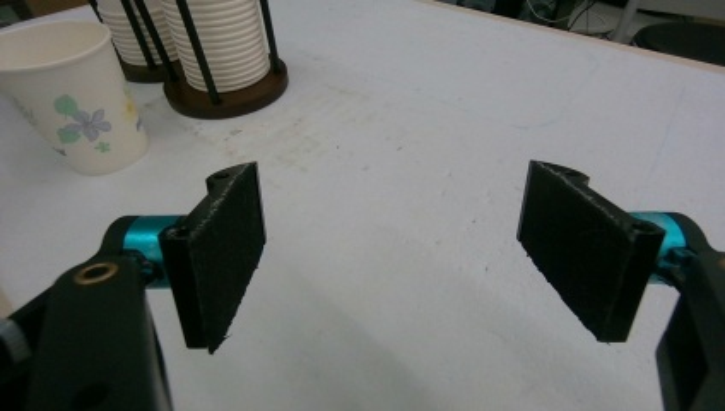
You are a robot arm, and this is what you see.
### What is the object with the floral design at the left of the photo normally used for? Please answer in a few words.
Holding drinks

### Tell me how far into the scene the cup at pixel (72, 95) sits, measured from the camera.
8.4 in

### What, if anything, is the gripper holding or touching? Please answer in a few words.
Nothing; its jaws are empty

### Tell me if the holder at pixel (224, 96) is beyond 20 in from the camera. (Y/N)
N

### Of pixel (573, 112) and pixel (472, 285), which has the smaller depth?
pixel (472, 285)

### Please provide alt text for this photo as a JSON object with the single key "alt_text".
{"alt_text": "Two black gripper jaws held open above a white table, with a flower-patterned paper cup and stacks of white items in dark-based holders at the upper left."}

